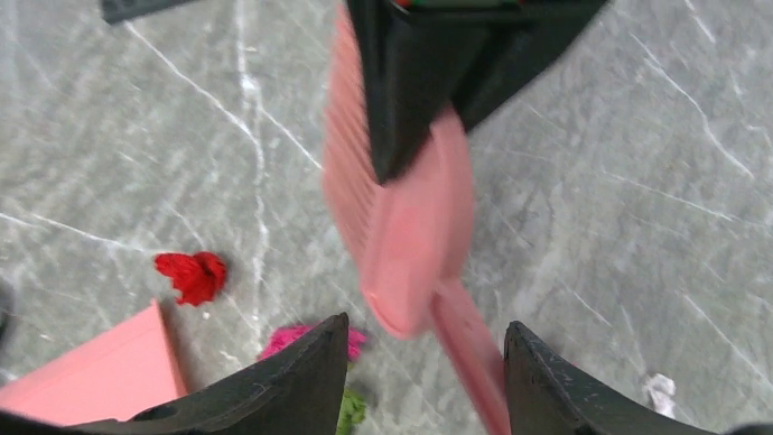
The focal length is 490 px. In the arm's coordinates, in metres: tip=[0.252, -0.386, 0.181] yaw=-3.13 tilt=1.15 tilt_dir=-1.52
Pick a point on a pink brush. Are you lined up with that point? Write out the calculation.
Pink brush: at (406, 221)
Going straight down, the gripper lands at: (432, 336)
Error right in the image ≈ -0.010 m
Error up in the image ≈ 0.039 m
Image right, in the arm's axes = (cos(yaw), sin(yaw)) = (cos(-3.13), sin(-3.13)) = (-1.000, -0.012)
Image up, in the arm's axes = (-sin(yaw), cos(yaw)) = (0.012, -1.000)
Move = error right * image right + error up * image up = -0.010 * (-1.000, -0.012) + 0.039 * (0.012, -1.000) = (0.010, -0.039) m
Target = tip + move = (0.252, -0.386) + (0.010, -0.039) = (0.262, -0.425) m
Distance to move = sqrt(0.010^2 + (-0.039)^2) = 0.040 m
Lined up (within 0.02 m)? 0.040 >= 0.02, so no
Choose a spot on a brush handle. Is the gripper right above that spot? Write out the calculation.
Brush handle: at (462, 331)
Going straight down, the gripper lands at: (432, 336)
Error right in the image ≈ 0.011 m
Error up in the image ≈ 0.000 m
Image right, in the arm's axes = (cos(yaw), sin(yaw)) = (cos(-3.13), sin(-3.13)) = (-1.000, -0.012)
Image up, in the arm's axes = (-sin(yaw), cos(yaw)) = (0.012, -1.000)
Move = error right * image right + error up * image up = 0.011 * (-1.000, -0.012) + 0.000 * (0.012, -1.000) = (-0.011, 0.000) m
Target = tip + move = (0.252, -0.386) + (-0.011, 0.000) = (0.241, -0.386) m
Distance to move = sqrt((-0.011)^2 + 0.000^2) = 0.011 m
Lined up (within 0.02 m)? 0.011 < 0.02, so yes
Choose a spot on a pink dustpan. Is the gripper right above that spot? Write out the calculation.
Pink dustpan: at (115, 376)
Going straight down, the gripper lands at: (432, 336)
Error right in the image ≈ -0.233 m
Error up in the image ≈ -0.008 m
Image right, in the arm's axes = (cos(yaw), sin(yaw)) = (cos(-3.13), sin(-3.13)) = (-1.000, -0.012)
Image up, in the arm's axes = (-sin(yaw), cos(yaw)) = (0.012, -1.000)
Move = error right * image right + error up * image up = -0.233 * (-1.000, -0.012) + (-0.008) * (0.012, -1.000) = (0.233, 0.011) m
Target = tip + move = (0.252, -0.386) + (0.233, 0.011) = (0.485, -0.375) m
Distance to move = sqrt(0.233^2 + 0.011^2) = 0.233 m
Lined up (within 0.02 m)? 0.233 >= 0.02, so no
